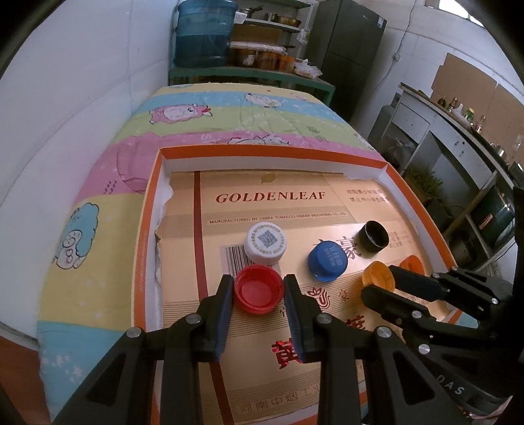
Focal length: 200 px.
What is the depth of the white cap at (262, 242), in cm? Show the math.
Real span ≈ 2.8 cm
Edges: (246, 237), (285, 250)
Apparent span = √((285 − 246)² + (250 − 237)²) = 41 px
Depth = focal length × real span / apparent span = 200 × 2.8 / 41 = 13.7 cm
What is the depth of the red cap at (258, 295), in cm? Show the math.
Real span ≈ 3.1 cm
Edges: (258, 264), (258, 314)
Apparent span = 314 − 264 = 50 px
Depth = focal length × real span / apparent span = 200 × 3.1 / 50 = 12.4 cm
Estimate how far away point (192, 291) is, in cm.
12.0
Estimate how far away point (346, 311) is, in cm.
13.2
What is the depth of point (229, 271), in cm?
13.3
